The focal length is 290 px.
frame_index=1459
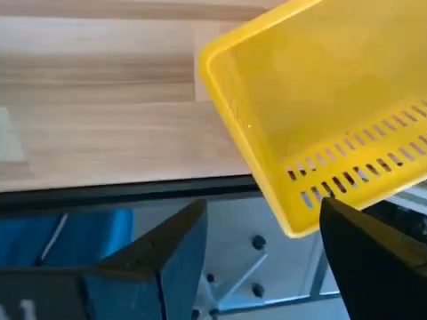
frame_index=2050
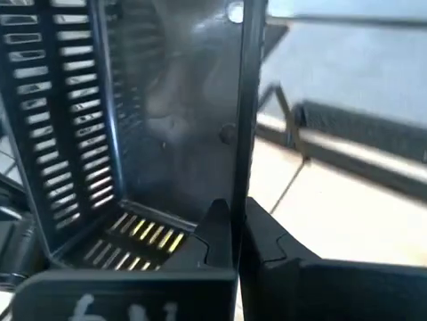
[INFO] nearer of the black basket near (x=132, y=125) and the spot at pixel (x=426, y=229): The black basket near (x=132, y=125)
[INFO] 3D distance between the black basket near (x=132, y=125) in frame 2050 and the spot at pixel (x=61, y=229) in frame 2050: 67 mm
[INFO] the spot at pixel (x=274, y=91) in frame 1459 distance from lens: 178 mm
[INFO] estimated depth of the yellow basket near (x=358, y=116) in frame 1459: 194 mm
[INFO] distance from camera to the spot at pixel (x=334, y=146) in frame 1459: 198 mm
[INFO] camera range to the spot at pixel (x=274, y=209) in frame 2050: 362 mm
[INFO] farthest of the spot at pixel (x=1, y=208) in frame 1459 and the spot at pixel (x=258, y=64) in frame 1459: The spot at pixel (x=1, y=208) in frame 1459
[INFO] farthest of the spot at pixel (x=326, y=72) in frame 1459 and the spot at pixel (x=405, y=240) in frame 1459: The spot at pixel (x=326, y=72) in frame 1459
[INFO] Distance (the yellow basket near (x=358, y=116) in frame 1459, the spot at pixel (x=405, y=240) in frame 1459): 148 mm
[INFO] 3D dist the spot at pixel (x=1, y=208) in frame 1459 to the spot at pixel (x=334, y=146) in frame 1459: 228 mm
